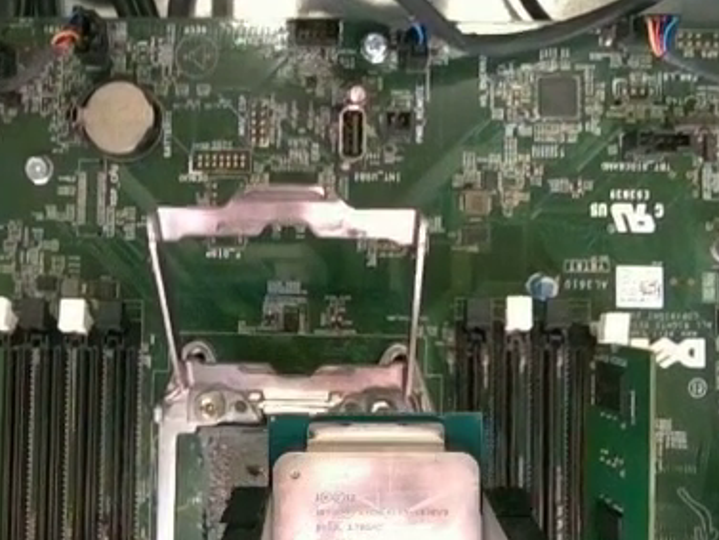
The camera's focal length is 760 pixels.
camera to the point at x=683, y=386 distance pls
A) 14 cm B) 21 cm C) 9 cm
B) 21 cm
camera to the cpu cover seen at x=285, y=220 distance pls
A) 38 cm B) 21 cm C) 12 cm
B) 21 cm
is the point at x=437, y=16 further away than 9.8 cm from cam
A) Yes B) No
A) Yes
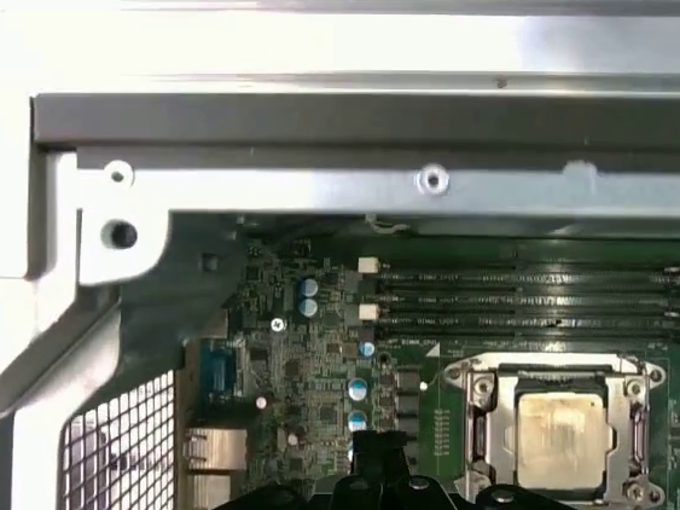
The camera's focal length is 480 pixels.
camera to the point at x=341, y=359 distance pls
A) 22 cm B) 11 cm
A) 22 cm
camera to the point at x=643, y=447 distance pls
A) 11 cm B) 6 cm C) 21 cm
C) 21 cm
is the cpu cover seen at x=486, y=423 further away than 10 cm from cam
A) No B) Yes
B) Yes
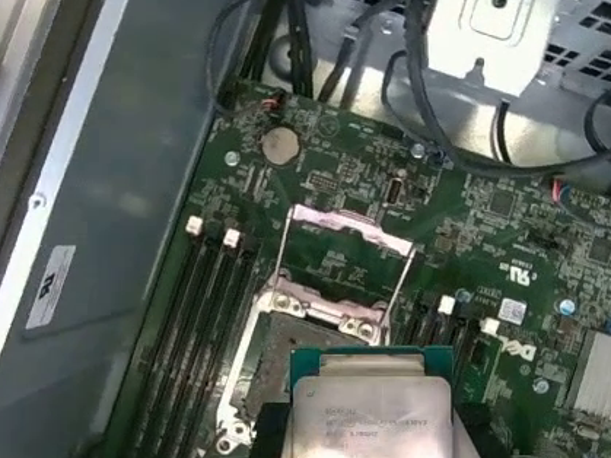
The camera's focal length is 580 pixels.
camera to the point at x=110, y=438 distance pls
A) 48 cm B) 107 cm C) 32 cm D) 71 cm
C) 32 cm
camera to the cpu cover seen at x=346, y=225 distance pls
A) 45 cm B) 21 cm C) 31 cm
C) 31 cm
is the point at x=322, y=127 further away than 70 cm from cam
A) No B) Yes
A) No
